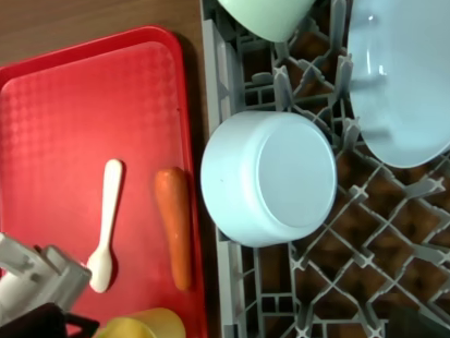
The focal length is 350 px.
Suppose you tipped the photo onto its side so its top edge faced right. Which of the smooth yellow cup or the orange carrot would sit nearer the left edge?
The smooth yellow cup.

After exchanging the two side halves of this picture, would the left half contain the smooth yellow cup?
No.

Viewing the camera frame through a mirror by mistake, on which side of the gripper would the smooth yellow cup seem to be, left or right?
Right.

